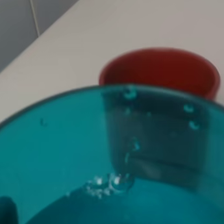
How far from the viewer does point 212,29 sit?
49.3cm

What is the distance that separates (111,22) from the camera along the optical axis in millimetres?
526

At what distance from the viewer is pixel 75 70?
0.428 meters

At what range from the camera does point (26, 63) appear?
0.445 metres

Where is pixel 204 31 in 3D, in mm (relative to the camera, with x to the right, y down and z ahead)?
(114, -99, 489)

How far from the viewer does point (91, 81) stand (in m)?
0.410

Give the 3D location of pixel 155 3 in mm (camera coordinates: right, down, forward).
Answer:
(64, -158, 574)

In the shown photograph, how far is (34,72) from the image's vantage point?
42.8cm

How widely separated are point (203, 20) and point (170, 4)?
6.9 centimetres

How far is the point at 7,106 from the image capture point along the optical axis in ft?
1.259

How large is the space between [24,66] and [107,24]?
0.137m

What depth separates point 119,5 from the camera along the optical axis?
1.886 feet

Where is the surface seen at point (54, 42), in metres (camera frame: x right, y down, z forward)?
(-0.071, -0.086, 0.484)

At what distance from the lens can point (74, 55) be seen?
0.455 m
